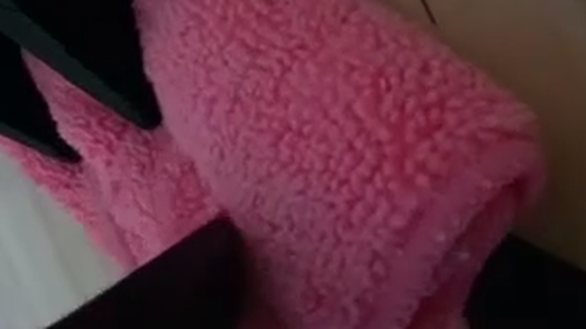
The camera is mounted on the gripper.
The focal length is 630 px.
The spot at pixel (227, 29) appears at a camera distance of 10 cm.
The spot at pixel (213, 326) appears at a camera distance of 9 cm.
The spot at pixel (360, 115) appears at a camera distance of 8 cm.
